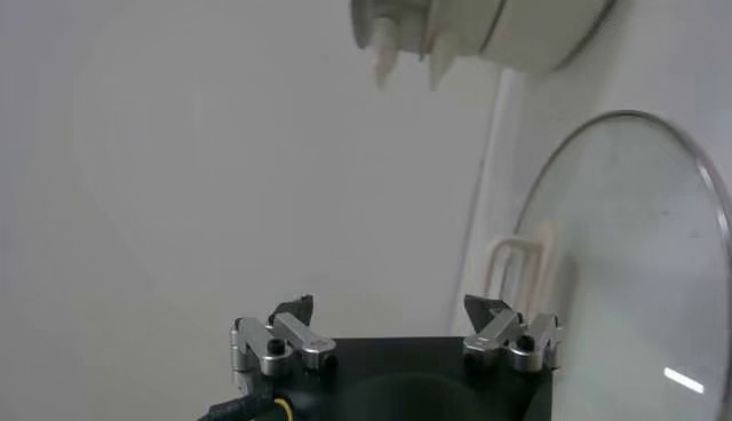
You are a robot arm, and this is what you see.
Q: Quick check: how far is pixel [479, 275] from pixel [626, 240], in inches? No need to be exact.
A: Somewhere around 13 in.
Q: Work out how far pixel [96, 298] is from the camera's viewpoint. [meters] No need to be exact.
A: About 0.73 m from the camera.
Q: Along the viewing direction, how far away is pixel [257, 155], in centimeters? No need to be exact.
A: Its depth is about 70 cm.
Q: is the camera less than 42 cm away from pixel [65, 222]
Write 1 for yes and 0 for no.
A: 0
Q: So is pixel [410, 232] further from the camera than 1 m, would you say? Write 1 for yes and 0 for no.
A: 0
